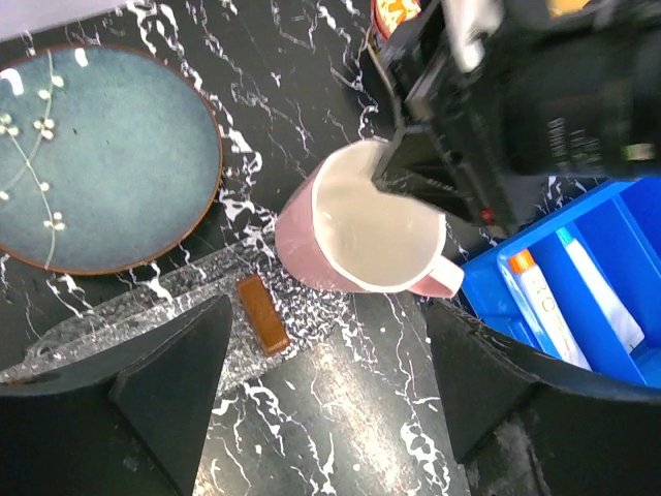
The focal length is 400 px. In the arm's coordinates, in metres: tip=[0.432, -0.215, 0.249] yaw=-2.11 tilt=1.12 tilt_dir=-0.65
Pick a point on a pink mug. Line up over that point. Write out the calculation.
Pink mug: pixel (349, 237)
Where the gripper would land: (283, 327)
Error right in the picture: about 0.045 m
Error up in the picture: about 0.068 m
Picture right, in the arm's axes = (cos(yaw), sin(yaw)) = (cos(-2.11), sin(-2.11)) = (-0.513, -0.858)
Picture up, in the arm's axes = (-sin(yaw), cos(yaw)) = (0.858, -0.513)
Move = error right * picture right + error up * picture up = 0.045 * (-0.513, -0.858) + 0.068 * (0.858, -0.513) = (0.035, -0.073) m
Target = tip + move = (0.432, -0.215) + (0.035, -0.073) = (0.467, -0.288) m
Distance to move = sqrt(0.035^2 + (-0.073)^2) = 0.081 m
Lined up already (within 0.02 m)? 0.081 >= 0.02, so no
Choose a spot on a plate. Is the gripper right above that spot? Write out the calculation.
Plate: pixel (111, 154)
Where the gripper would land: (283, 327)
Error right in the picture: about -0.158 m
Error up in the picture: about 0.156 m
Picture right, in the arm's axes = (cos(yaw), sin(yaw)) = (cos(-2.11), sin(-2.11)) = (-0.513, -0.858)
Picture up, in the arm's axes = (-sin(yaw), cos(yaw)) = (0.858, -0.513)
Move = error right * picture right + error up * picture up = -0.158 * (-0.513, -0.858) + 0.156 * (0.858, -0.513) = (0.215, 0.056) m
Target = tip + move = (0.432, -0.215) + (0.215, 0.056) = (0.647, -0.159) m
Distance to move = sqrt(0.215^2 + 0.056^2) = 0.222 m
Lined up (within 0.02 m)? 0.222 >= 0.02, so no
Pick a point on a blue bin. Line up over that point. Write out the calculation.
Blue bin: pixel (611, 219)
Where the gripper would land: (283, 327)
Error right in the picture: about 0.345 m
Error up in the picture: about 0.120 m
Picture right, in the arm's axes = (cos(yaw), sin(yaw)) = (cos(-2.11), sin(-2.11)) = (-0.513, -0.858)
Picture up, in the arm's axes = (-sin(yaw), cos(yaw)) = (0.858, -0.513)
Move = error right * picture right + error up * picture up = 0.345 * (-0.513, -0.858) + 0.120 * (0.858, -0.513) = (-0.074, -0.358) m
Target = tip + move = (0.432, -0.215) + (-0.074, -0.358) = (0.358, -0.573) m
Distance to move = sqrt((-0.074)^2 + (-0.358)^2) = 0.366 m
Lined up already (within 0.02 m)? 0.366 >= 0.02, so no
